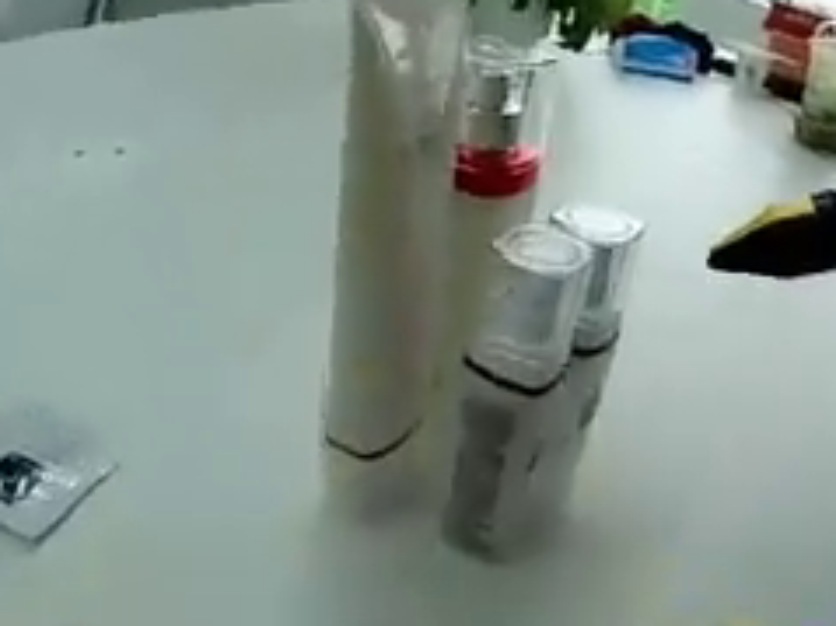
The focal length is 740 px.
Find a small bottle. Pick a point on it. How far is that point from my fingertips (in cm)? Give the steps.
Where the fingertips would meet: pixel (382, 593), depth ≈ 12.4 cm
Small bottle: pixel (515, 354), depth ≈ 21.6 cm
Ahead = object depth - fingertip depth = 21.6 - 12.4 = 9.2 cm
Right of the fingertips ≈ 3.8 cm
Down from the fingertips ≈ -3.7 cm
Total distance = sqrt(ahead^2 + right^2 + down^2) = sqrt(9.2^2 + 3.8^2 + (-3.7)^2) = 10.6 cm
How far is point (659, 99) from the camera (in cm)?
99.1
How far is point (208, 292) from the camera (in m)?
0.41
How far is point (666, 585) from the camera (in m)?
0.26
